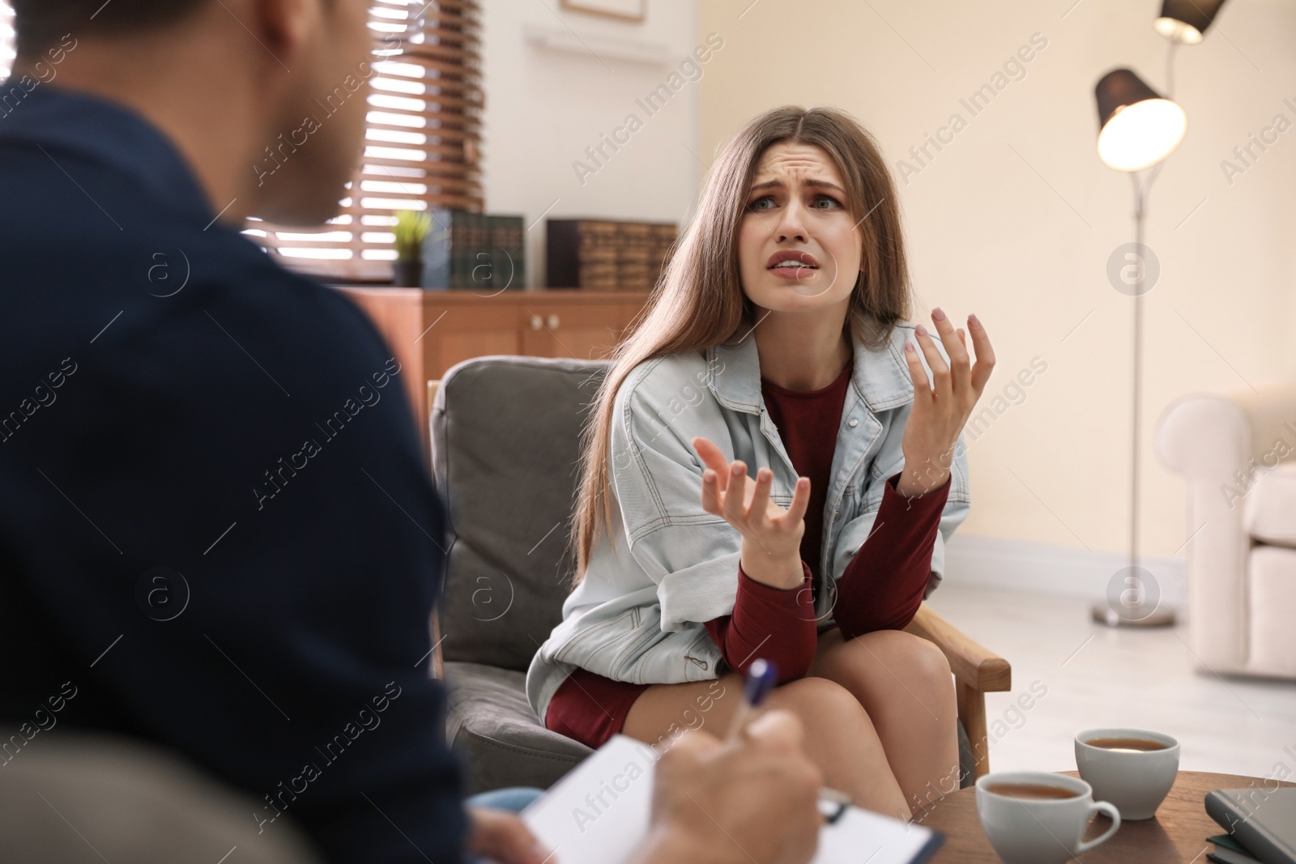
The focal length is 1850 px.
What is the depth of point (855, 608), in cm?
213.7
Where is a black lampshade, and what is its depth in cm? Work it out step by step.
Location: (1136, 122)
Edge pixels: (1108, 73), (1157, 162)
Span in the image = sqrt((1157 - 1108)^2 + (162 - 73)^2) = 102 px
Physical span: about 20.1 cm
Depth = focal length * physical span / span in the image = 1850 * 20.1 / 102 = 364.6 cm
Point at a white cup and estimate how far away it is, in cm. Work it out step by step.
Location: (1129, 770)
Edge pixels: (1076, 751), (1172, 785)
Span in the image = sqrt((1172 - 1076)^2 + (785 - 751)^2) = 102 px
Physical span: about 9.9 cm
Depth = focal length * physical span / span in the image = 1850 * 9.9 / 102 = 179.6 cm
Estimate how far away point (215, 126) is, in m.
1.25
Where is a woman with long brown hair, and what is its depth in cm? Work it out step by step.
Location: (777, 479)
Edge pixels: (719, 734), (813, 112)
Span in the image = sqrt((813 - 719)^2 + (734 - 112)^2) = 629 px
Physical span: about 73.0 cm
Depth = focal length * physical span / span in the image = 1850 * 73.0 / 629 = 214.7 cm
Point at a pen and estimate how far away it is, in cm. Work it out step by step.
Location: (753, 702)
Edge pixels: (744, 678), (840, 818)
Span in the image = sqrt((840 - 744)^2 + (818 - 678)^2) = 170 px
Physical span: about 12.3 cm
Depth = focal length * physical span / span in the image = 1850 * 12.3 / 170 = 133.9 cm
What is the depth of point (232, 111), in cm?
125.5
